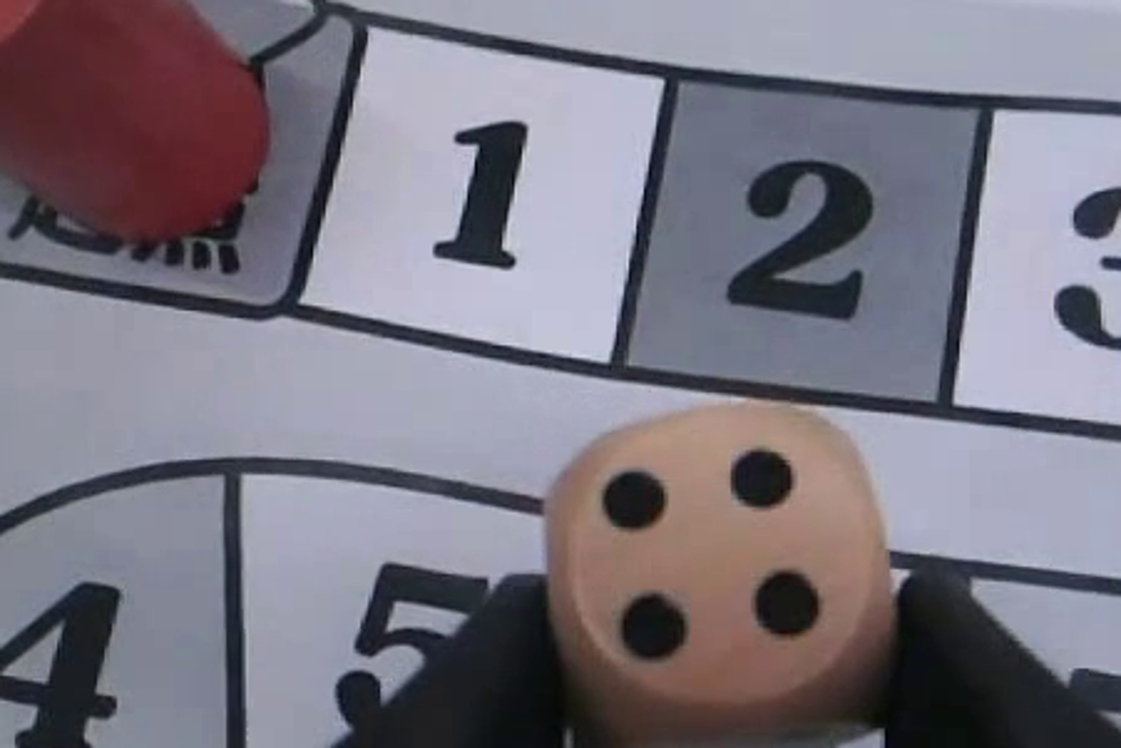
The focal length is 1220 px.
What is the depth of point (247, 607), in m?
0.167
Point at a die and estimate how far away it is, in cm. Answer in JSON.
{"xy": [722, 585], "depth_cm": 10.6}
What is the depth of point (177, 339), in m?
0.175
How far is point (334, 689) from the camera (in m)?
0.164
